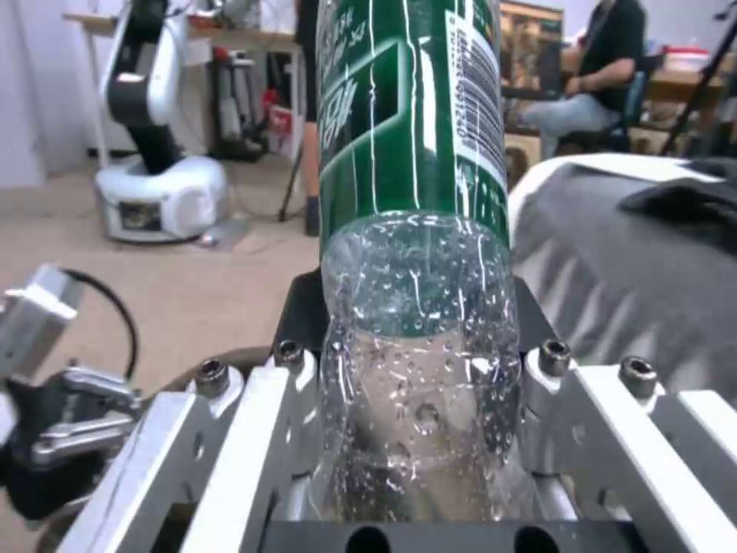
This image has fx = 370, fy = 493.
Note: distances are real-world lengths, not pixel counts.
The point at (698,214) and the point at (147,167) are 1.96 m apart.
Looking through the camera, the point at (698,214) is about 0.40 m away.
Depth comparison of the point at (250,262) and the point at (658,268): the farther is the point at (250,262).
